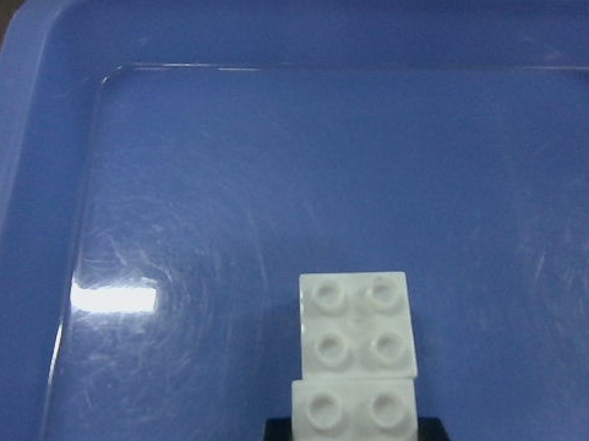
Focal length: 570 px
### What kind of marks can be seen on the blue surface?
The blue surface has many fine, light scratches and scuffs.

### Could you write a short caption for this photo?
White studded toy bricks sit in a scuffed blue tray, with dark gripper tips at the bottom edge.

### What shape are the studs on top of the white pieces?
The studs are round.

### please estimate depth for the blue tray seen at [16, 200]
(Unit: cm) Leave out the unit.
18.0

